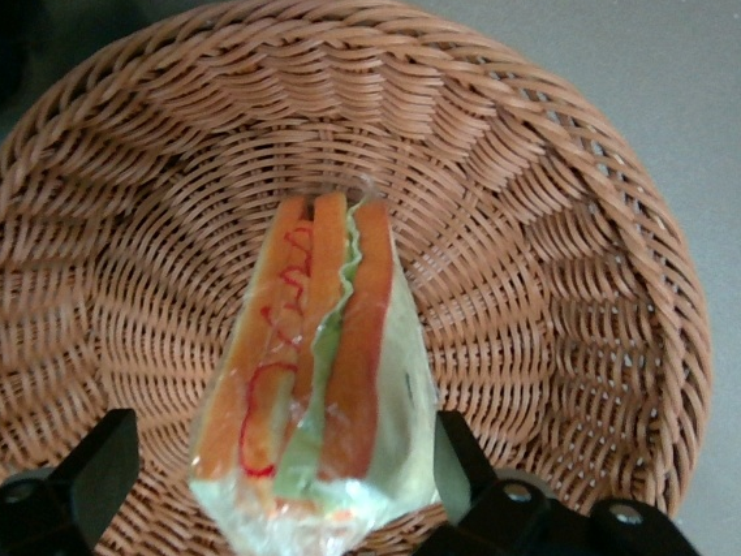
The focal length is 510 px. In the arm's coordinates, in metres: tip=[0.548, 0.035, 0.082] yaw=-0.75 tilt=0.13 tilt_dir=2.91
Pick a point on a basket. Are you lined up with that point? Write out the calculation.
Basket: at (120, 211)
Where the gripper would land: (290, 418)
Offset right in the picture ≈ -0.088 m
Offset up in the picture ≈ 0.058 m
Picture right, in the arm's axes = (cos(yaw), sin(yaw)) = (cos(-0.75), sin(-0.75)) = (0.732, -0.682)
Picture up, in the arm's axes = (-sin(yaw), cos(yaw)) = (0.682, 0.732)
Move = offset right × picture right + offset up × picture up = -0.088 × (0.732, -0.682) + 0.058 × (0.682, 0.732) = (-0.025, 0.102) m
Target = tip + move = (0.548, 0.035) + (-0.025, 0.102) = (0.523, 0.137) m
Length of the move = √((-0.025)² + 0.102²) = 0.105 m
Lined up (within 0.02 m)? 0.105 ≥ 0.02, so no
